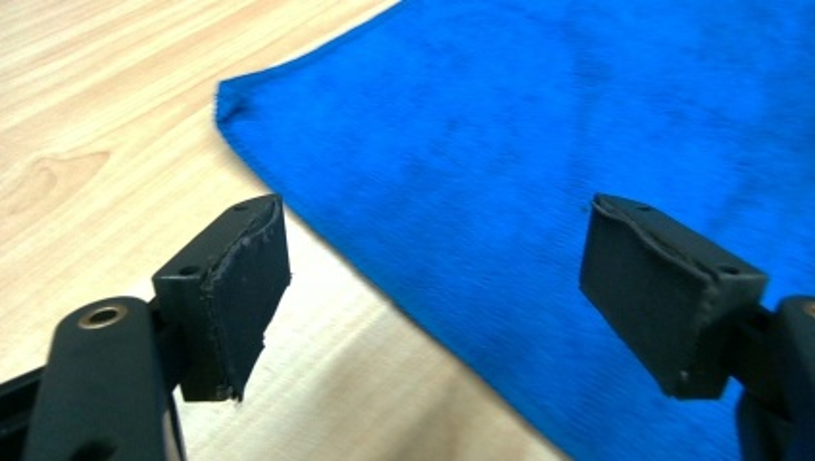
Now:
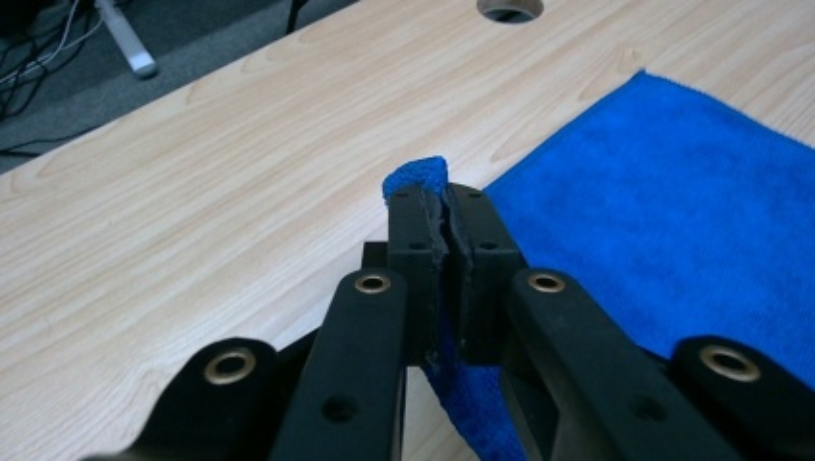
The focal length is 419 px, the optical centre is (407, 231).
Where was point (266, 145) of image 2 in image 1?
out of view
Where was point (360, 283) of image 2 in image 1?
on the gripper
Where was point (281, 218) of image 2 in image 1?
[185, 29]
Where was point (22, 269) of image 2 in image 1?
out of view
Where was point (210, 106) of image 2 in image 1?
out of view
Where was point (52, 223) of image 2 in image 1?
out of view
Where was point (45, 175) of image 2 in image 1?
out of view
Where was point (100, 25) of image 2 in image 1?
out of view
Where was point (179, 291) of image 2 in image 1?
[73, 93]
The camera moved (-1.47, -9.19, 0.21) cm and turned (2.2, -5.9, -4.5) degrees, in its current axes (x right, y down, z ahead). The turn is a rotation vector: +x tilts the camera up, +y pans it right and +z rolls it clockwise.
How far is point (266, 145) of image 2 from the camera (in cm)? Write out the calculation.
Match in image 1: out of view, so can't triangulate
Estimated depth ≈ 24.5 cm
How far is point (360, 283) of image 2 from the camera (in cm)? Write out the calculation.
Match in image 1: it moves with the camera, so can't triangulate
Estimated depth ≈ 7.8 cm
